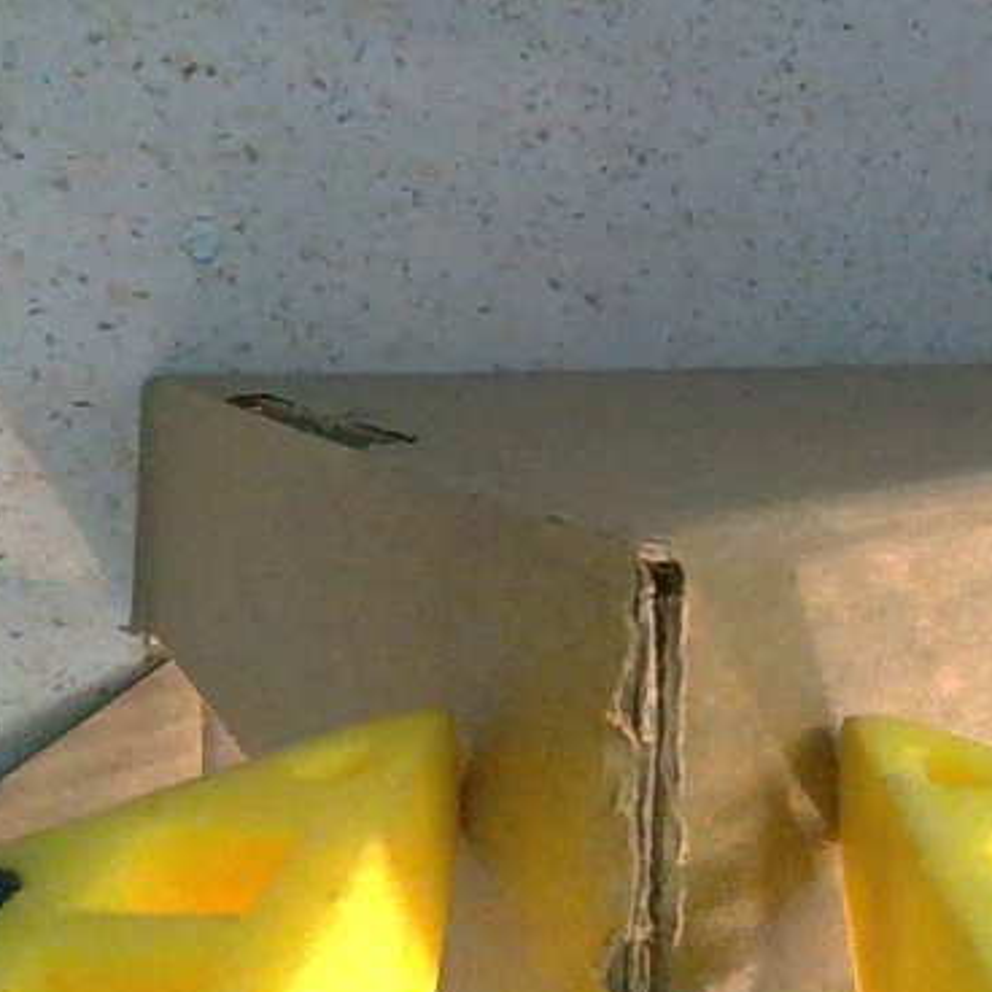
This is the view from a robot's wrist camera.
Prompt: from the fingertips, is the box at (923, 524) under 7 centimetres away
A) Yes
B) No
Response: A

